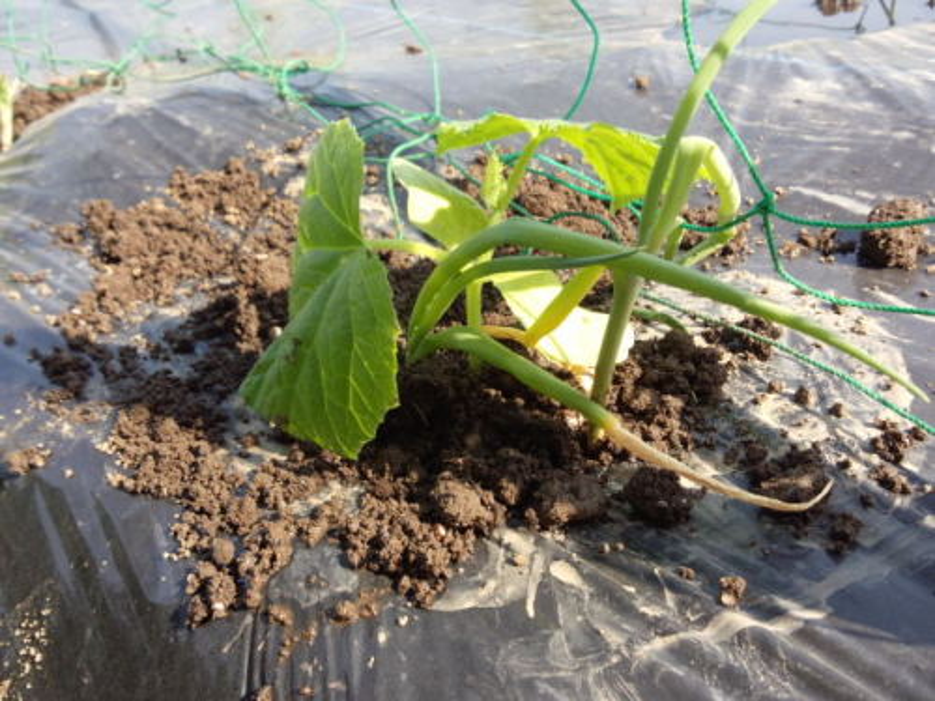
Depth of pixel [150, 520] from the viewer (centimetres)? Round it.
27 cm, roughly.
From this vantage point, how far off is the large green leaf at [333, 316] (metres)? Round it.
It's 0.26 m away.
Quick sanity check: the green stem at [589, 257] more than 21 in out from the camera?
No
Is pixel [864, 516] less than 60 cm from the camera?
Yes
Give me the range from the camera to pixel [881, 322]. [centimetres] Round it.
Around 33 cm.
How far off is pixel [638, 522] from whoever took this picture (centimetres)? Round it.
Its depth is about 27 cm.
